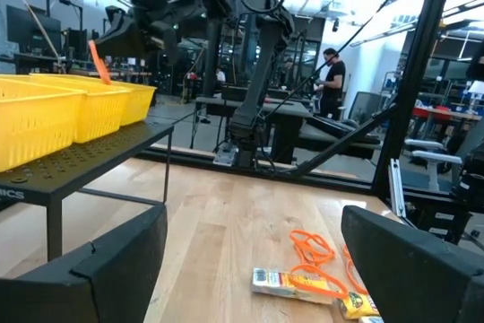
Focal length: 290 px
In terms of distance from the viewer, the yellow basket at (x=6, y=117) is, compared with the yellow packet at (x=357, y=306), closer.
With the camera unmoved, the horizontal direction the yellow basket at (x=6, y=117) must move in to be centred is right.
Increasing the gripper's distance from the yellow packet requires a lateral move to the left.
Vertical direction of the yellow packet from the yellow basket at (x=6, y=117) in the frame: down
